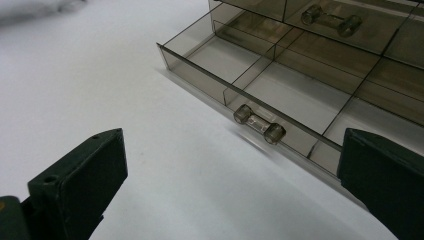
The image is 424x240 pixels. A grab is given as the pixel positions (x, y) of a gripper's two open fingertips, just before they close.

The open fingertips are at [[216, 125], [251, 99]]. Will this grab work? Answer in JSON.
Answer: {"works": true}

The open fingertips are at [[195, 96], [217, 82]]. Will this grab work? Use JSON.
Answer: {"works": true}

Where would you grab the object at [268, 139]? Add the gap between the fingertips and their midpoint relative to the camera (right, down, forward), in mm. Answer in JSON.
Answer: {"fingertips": [[206, 139], [259, 91]], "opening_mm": 59, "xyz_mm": [17, -4, 160]}

